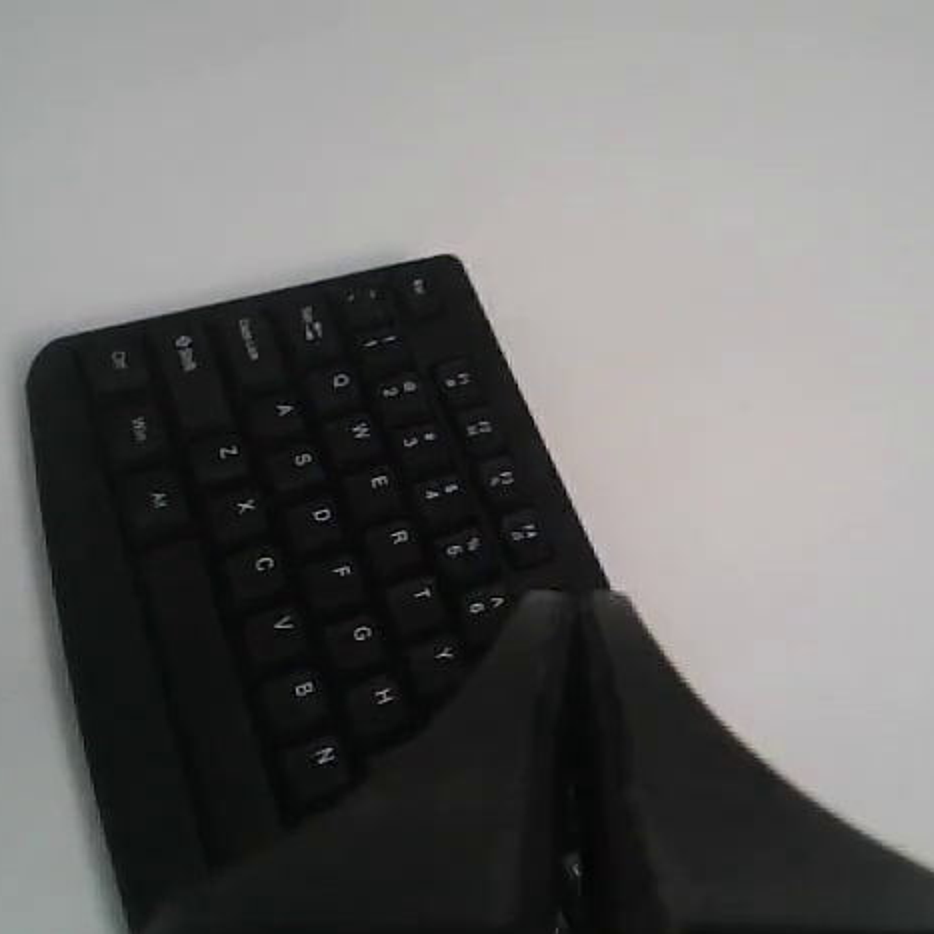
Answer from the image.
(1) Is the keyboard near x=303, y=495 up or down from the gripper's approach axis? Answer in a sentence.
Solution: Shift down.
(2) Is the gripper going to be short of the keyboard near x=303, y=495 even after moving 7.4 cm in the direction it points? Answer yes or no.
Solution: Yes
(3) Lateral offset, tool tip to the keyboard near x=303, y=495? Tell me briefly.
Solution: 7.7 cm left.
